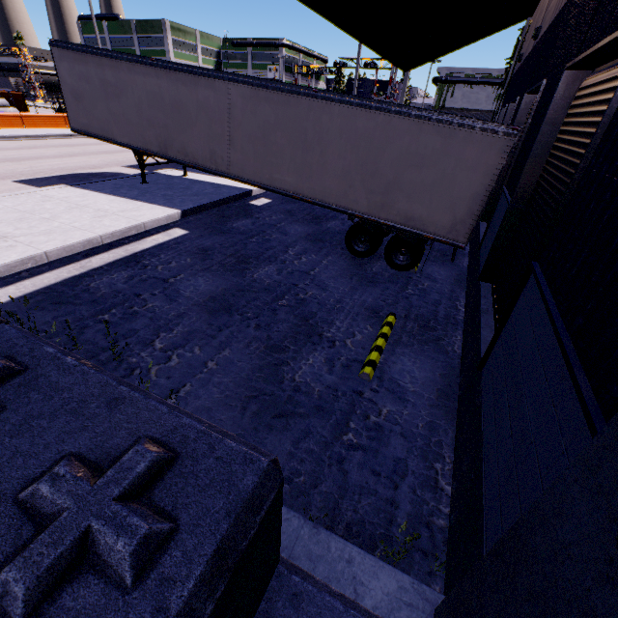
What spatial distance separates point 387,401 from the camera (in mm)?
5109

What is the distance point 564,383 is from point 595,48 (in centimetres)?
383

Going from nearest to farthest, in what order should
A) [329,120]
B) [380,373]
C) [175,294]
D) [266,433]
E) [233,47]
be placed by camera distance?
[266,433], [380,373], [175,294], [329,120], [233,47]

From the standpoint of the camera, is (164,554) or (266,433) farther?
(266,433)

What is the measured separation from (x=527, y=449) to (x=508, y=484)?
342 mm

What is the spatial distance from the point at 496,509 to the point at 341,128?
8512mm

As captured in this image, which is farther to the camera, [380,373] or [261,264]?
[261,264]

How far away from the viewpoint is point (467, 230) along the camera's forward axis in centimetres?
795

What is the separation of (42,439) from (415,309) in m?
7.37

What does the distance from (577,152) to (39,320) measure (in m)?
8.56

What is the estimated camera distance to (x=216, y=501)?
1.11 m

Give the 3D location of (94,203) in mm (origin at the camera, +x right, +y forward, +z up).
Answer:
(-6709, 9648, 3302)

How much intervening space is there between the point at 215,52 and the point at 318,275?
86.6 m

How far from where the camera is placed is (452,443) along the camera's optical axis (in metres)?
4.61

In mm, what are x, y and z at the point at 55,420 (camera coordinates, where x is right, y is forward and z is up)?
(-1099, 1340, -484)

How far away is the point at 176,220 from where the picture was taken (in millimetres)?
10227

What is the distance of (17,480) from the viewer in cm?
113

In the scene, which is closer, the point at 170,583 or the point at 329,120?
the point at 170,583

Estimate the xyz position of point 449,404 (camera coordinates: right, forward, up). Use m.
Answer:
(2.38, 5.23, -1.61)

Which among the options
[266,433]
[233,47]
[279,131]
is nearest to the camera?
[266,433]

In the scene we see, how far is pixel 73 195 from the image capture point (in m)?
10.2

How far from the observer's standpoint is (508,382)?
115 inches

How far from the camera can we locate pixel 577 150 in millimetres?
3693
